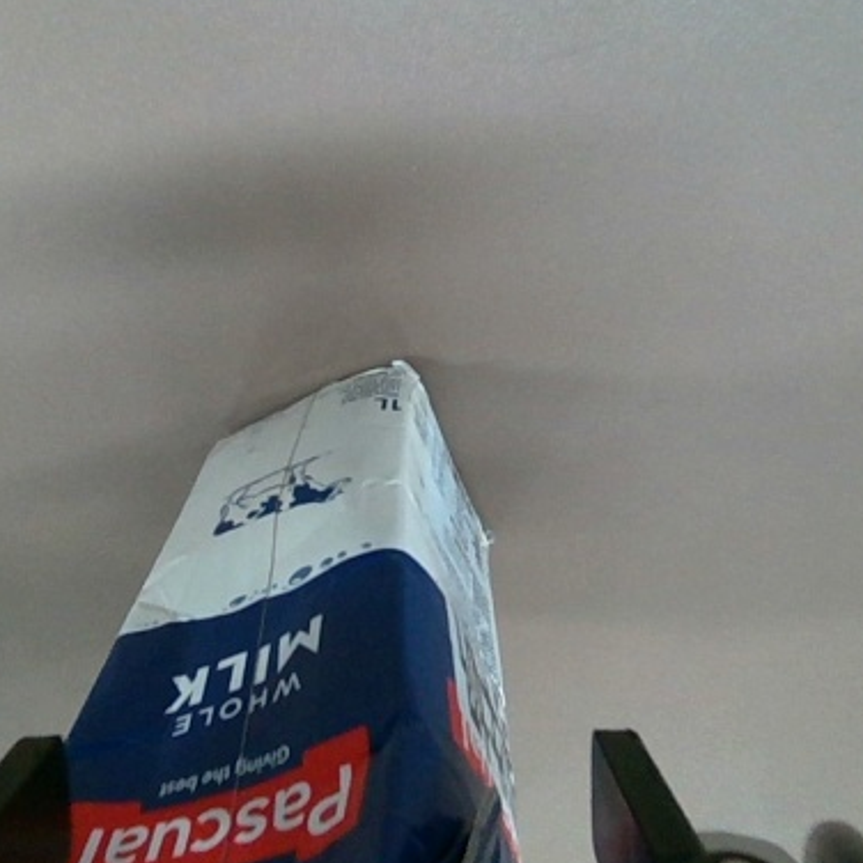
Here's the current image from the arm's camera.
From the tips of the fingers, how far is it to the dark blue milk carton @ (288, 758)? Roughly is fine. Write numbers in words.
twenty-five millimetres
